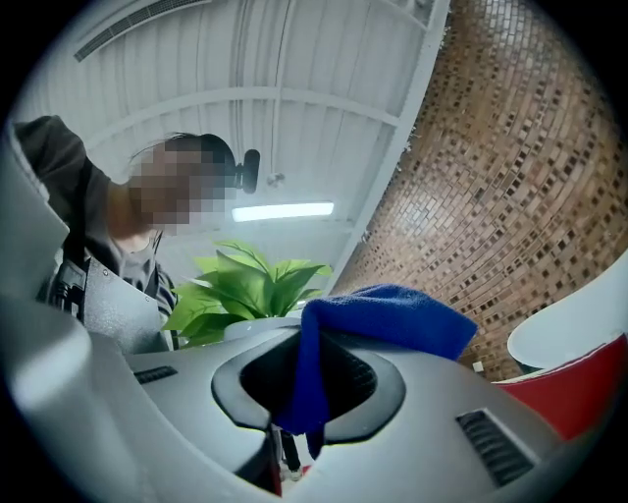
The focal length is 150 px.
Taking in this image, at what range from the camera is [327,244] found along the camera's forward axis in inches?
126.39

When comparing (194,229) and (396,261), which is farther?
(194,229)

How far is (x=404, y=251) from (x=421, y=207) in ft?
1.826

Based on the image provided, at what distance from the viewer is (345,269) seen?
314.8 cm

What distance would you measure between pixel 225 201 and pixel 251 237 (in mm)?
809

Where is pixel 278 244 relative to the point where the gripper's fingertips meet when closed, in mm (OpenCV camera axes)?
(-637, -165, 2731)

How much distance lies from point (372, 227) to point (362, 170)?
885 millimetres

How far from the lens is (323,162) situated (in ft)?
6.031

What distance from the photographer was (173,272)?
2.561 meters

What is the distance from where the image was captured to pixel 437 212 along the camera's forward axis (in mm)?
1170

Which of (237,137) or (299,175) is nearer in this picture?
(237,137)

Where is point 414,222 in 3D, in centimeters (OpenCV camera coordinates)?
(115.0, -30.6, 144.9)

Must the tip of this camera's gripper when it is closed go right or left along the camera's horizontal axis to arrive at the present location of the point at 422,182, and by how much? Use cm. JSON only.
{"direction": "right", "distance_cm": 117.3}

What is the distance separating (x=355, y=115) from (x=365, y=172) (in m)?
0.843

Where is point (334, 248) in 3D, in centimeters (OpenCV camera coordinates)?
(52.3, -4.3, 339.3)

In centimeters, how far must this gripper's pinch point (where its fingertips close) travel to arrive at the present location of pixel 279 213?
182.7

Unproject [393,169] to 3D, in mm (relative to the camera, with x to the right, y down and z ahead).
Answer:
(1043, -1017, 1603)

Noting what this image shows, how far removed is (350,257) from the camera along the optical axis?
290.6 cm

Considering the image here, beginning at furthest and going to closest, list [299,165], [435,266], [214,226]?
[214,226], [299,165], [435,266]

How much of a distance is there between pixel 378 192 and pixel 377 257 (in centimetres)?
97.3

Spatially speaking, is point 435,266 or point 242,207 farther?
point 242,207

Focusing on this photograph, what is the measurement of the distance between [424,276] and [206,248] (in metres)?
3.318

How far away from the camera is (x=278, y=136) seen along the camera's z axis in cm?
145.2

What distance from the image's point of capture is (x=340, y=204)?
8.066 feet

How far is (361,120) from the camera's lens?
1477 millimetres

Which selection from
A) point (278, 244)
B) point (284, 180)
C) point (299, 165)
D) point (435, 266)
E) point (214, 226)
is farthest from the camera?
point (278, 244)

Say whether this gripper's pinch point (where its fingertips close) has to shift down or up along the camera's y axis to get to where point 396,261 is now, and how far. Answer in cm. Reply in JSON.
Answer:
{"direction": "down", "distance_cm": 10.1}
